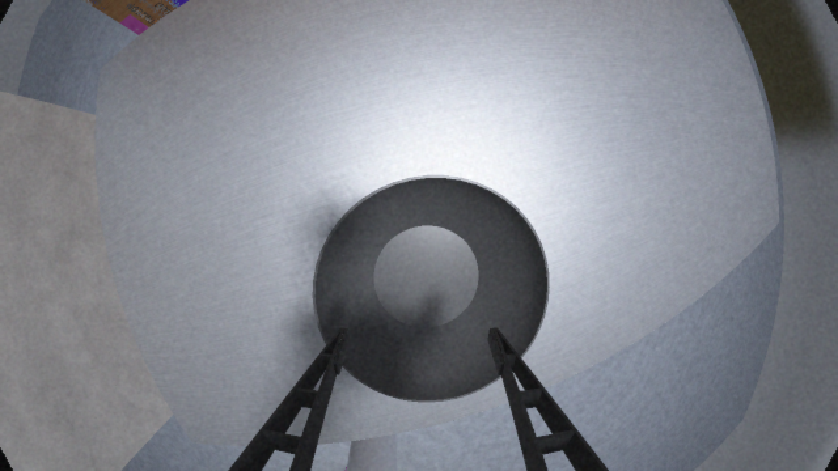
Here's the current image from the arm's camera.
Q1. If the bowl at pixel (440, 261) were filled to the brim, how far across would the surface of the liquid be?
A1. approx. 0.15 m

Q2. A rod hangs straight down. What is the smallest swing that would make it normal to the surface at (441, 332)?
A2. approx. 48 deg

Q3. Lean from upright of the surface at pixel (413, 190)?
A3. approx. 21 deg

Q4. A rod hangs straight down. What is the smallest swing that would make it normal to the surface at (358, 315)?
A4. approx. 56 deg

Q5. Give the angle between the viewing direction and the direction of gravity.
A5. approx. 7 deg

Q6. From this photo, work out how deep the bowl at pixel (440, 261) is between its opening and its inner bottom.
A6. approx. 0.06 m

